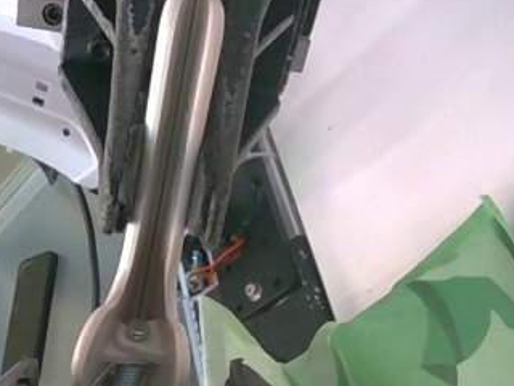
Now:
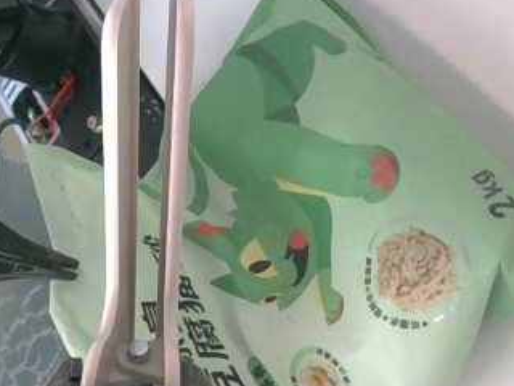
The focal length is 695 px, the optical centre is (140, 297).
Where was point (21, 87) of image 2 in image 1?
[193, 227]
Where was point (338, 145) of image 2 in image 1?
out of view
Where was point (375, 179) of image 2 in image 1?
out of view
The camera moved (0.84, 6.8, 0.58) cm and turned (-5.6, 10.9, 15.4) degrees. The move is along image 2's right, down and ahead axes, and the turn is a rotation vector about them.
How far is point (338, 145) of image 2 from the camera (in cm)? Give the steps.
In image 1: out of view, so can't triangulate
Depth by eye ≈ 34.8 cm
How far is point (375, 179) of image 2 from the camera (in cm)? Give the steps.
In image 1: out of view, so can't triangulate
Depth by eye ≈ 33.2 cm
